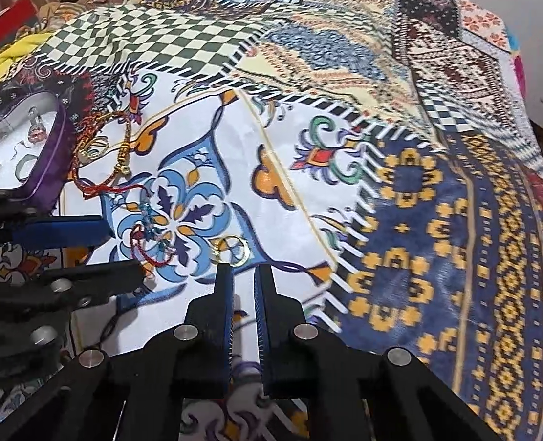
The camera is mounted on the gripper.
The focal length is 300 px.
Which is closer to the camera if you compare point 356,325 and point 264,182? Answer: point 356,325
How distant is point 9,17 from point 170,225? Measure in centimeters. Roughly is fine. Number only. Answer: 123
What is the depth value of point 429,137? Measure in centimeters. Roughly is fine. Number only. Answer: 19
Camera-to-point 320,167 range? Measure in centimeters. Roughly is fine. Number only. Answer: 17
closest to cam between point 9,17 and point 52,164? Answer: point 52,164
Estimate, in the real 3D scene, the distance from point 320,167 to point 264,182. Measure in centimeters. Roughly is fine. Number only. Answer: 3
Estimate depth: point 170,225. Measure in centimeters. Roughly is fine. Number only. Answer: 17
